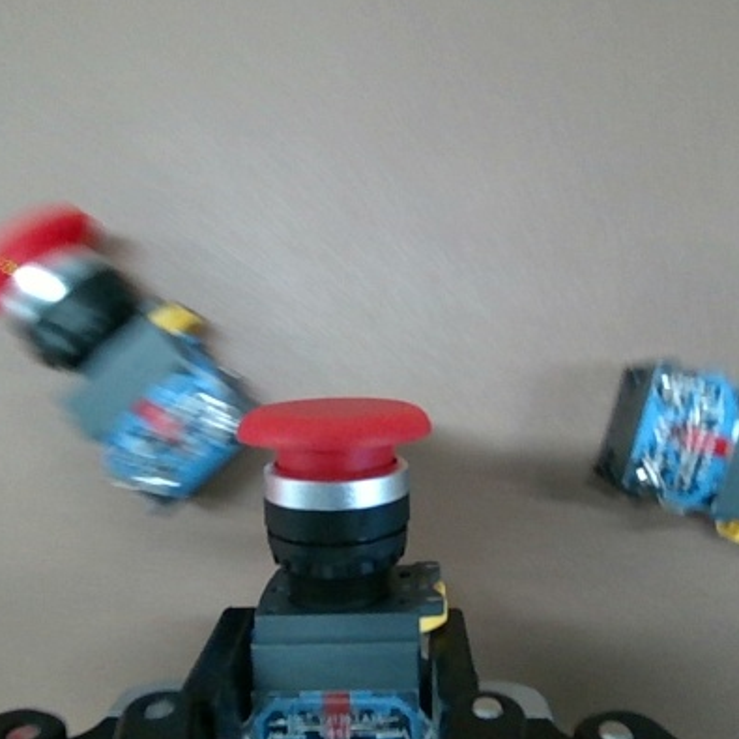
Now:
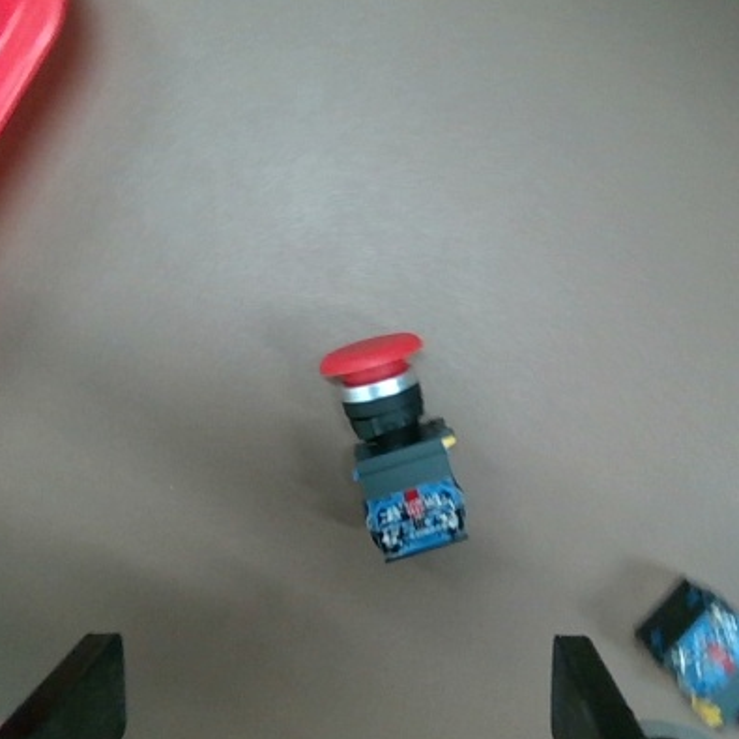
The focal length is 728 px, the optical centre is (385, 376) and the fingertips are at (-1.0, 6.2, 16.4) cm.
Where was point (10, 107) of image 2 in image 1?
out of view
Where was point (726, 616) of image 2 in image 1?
[686, 381]
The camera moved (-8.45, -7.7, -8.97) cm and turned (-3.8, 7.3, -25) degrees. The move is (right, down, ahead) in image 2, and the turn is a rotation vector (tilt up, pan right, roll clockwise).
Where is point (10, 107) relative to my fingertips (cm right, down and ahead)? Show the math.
Same point in image 1: out of view, so can't triangulate
Depth by eye ≈ 23.6 cm
Right of the camera ≈ -12.3 cm
Down from the camera ≈ -8.8 cm
From the fingertips = (right, down, depth) - fingertips = (-12.3, -8.8, 23.6) - (-1.0, 6.2, 16.4) = (-11.3, -15.0, 7.2) cm
Between the fingers? no
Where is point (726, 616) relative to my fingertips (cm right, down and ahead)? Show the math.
Same point in image 1: (686, 381)
Lens distortion: small
With the camera's turn undone = (686, 381) rotated by (3.8, -7.3, 25) degrees = (566, 437)
Disparity in y = 437 - 616 = -179 px
Pixels from centre = 437 - 376 = 61 px
Depth = (focal length * move down - pixels from centre * move ahead) / disparity = (728 * (-7.7) - 61 * (-8.97)) / (-179) = (-5605.6 - (-547.17)) / (-179) = -5058.43 / (-179) = 28.3 cm
Right of the camera ≈ 13.4 cm
Down from the camera ≈ 9.4 cm
From the fingertips = (right, down, depth) - fingertips = (13.4, 9.4, 28.3) - (-1.0, 6.2, 16.4) = (14.4, 3.2, 11.9) cm
Between the fingers? no
